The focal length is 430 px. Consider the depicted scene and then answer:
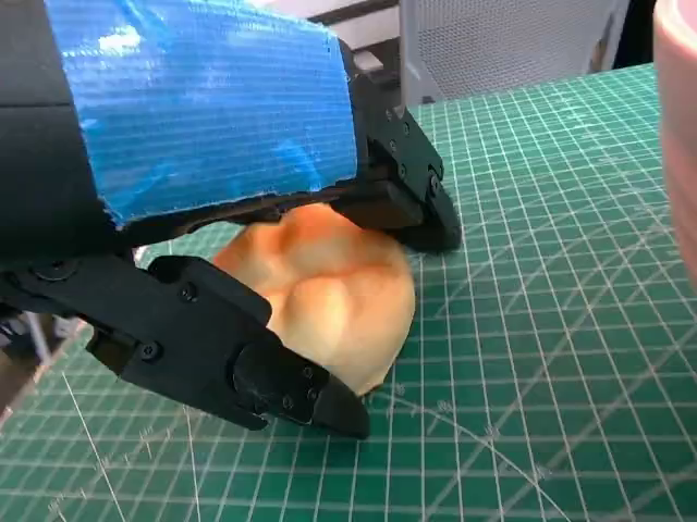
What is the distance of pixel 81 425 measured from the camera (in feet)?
0.507

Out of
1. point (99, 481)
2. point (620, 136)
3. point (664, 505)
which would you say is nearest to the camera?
point (664, 505)

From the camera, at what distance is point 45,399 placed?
0.169 m

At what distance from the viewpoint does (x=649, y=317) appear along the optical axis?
13.5 cm

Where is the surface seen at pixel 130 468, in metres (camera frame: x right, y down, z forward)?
(-0.069, 0.065, 0.135)

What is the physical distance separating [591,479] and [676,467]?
20 mm

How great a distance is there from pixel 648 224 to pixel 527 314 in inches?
2.76

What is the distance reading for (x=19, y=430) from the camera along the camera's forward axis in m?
0.160

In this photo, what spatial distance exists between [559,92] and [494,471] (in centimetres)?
27.2

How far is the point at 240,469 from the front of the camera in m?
0.126

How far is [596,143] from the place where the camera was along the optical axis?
228mm

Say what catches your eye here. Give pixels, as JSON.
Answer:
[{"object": "pale bread roll", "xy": [327, 295]}]

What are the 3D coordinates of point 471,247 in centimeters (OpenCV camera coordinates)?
(5.3, -0.7, 18.3)

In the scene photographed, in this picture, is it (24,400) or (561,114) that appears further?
(561,114)

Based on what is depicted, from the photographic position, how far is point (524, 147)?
9.52 inches

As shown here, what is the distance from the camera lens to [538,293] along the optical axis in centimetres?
15.4

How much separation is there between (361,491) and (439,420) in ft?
0.098

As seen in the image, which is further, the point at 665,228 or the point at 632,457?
the point at 665,228
